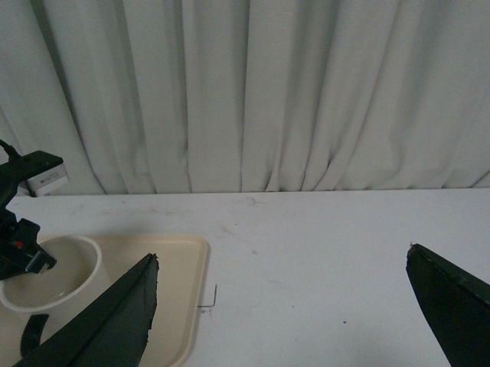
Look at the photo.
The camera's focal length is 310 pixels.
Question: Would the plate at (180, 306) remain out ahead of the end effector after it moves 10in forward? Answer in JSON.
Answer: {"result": false}

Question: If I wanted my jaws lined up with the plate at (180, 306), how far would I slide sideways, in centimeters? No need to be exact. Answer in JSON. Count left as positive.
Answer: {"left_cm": 9}

